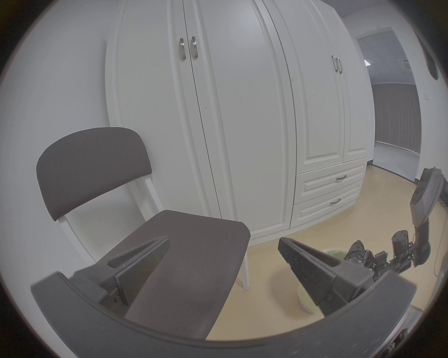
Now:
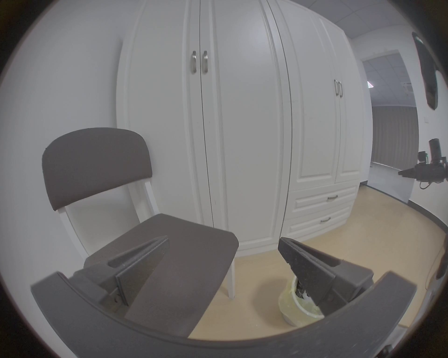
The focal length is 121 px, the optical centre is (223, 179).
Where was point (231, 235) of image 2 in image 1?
[241, 225]
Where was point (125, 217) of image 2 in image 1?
[131, 218]
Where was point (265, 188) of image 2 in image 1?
[271, 173]
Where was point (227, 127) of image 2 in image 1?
[225, 111]
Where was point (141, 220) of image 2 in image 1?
[146, 218]
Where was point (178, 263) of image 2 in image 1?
[187, 260]
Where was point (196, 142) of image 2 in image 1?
[194, 131]
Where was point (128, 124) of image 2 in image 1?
[121, 122]
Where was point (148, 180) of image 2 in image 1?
[148, 177]
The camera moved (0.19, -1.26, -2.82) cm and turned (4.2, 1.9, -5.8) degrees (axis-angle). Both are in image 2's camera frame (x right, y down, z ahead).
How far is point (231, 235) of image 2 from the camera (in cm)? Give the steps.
Same point in image 1: (241, 225)
Lens distortion: small
Corrected for the turn = (241, 225) rotated by (-4.2, -1.9, 5.8) degrees = (232, 237)
Disparity in y = 237 - 235 = 2 px, too small to triangulate
Depth by eye ≈ 34.7 cm
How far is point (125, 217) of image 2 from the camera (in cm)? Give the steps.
Same point in image 1: (131, 218)
Lens distortion: too large to triangulate
Depth by eye ≈ 59.8 cm
